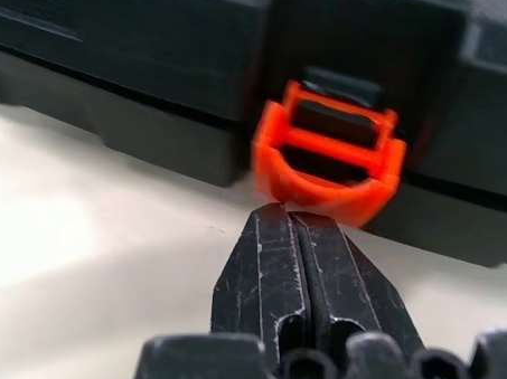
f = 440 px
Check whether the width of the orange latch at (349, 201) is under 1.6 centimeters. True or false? false
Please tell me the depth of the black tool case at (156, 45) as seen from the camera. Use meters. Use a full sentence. The depth of the black tool case at (156, 45) is 0.086 meters.
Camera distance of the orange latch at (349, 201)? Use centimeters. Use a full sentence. In camera coordinates, the orange latch at (349, 201) has a depth of 8.4 centimeters.
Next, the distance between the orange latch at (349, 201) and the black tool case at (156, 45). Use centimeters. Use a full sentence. Measured in 3D, the distance from the orange latch at (349, 201) to the black tool case at (156, 45) is 4.8 centimeters.
